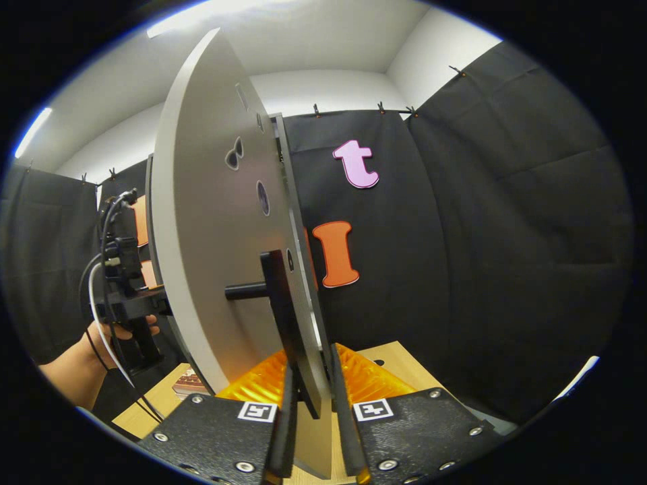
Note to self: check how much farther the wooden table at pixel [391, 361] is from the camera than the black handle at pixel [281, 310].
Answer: 448 mm.
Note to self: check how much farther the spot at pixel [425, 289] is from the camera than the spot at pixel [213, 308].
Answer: 638 mm.
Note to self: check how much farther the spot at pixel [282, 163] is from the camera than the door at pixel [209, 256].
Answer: 258 mm.
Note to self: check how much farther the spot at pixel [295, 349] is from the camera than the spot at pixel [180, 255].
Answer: 26 mm.
